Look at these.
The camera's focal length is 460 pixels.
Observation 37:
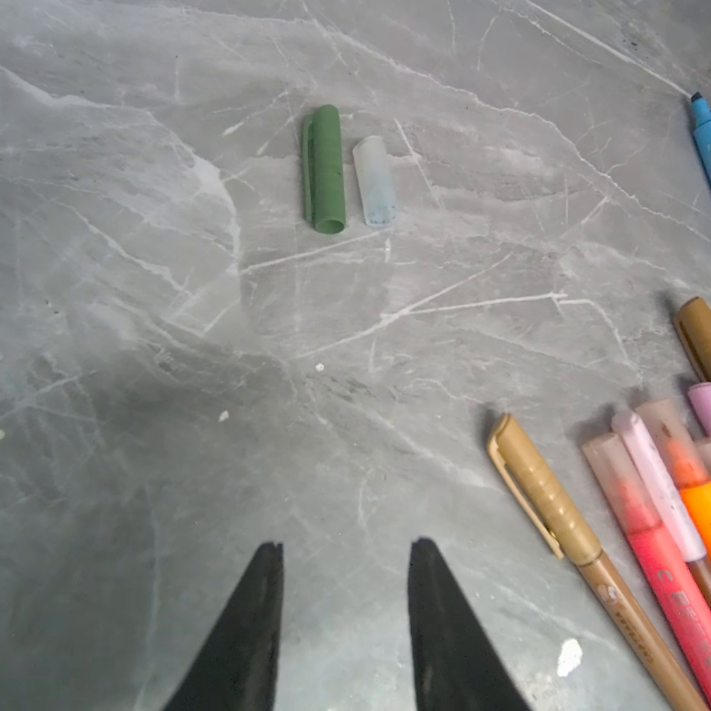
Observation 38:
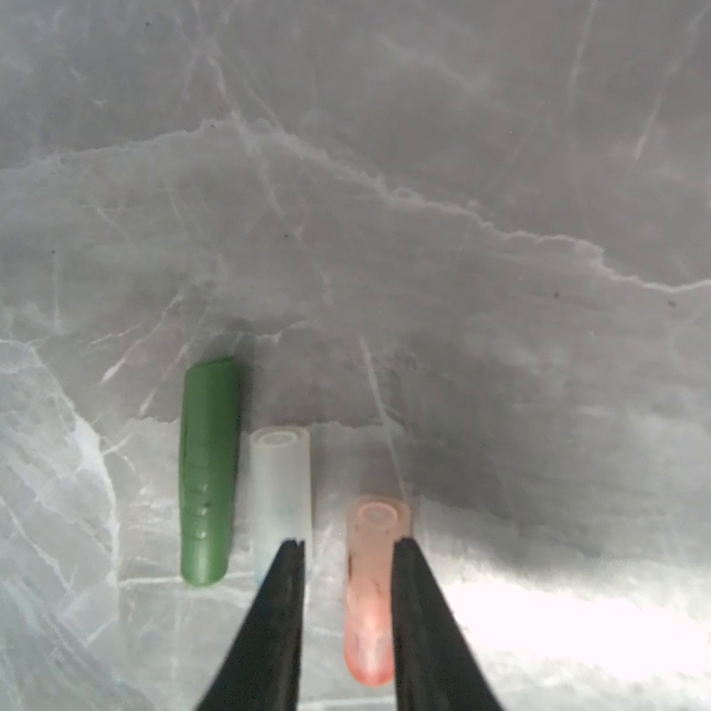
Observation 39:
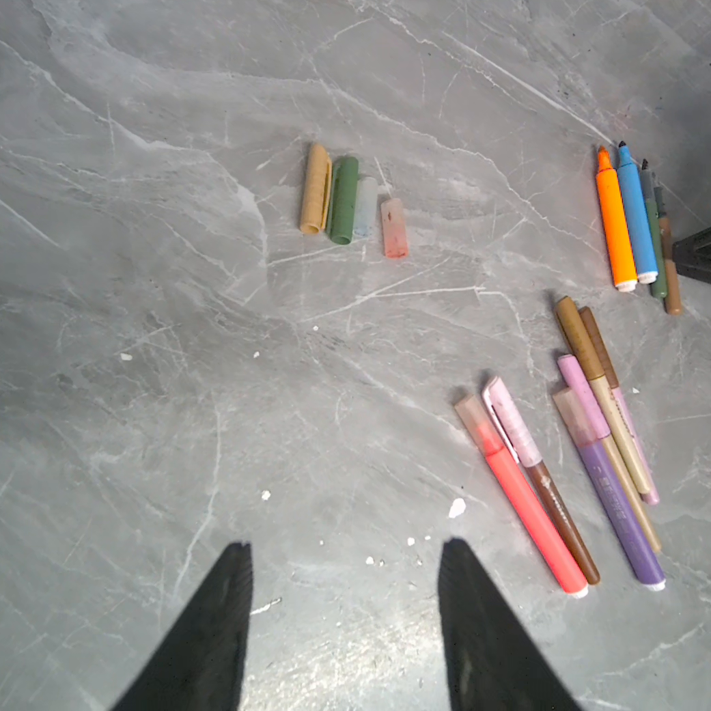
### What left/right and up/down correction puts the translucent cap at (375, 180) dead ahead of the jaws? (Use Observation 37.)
right by 0.6 in, then up by 1.6 in

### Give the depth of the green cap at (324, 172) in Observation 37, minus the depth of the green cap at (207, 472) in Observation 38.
3.1 in

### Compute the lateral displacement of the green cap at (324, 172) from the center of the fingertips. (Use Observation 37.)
left by 0.4 in

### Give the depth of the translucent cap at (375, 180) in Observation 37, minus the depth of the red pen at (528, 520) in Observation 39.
-3.1 in

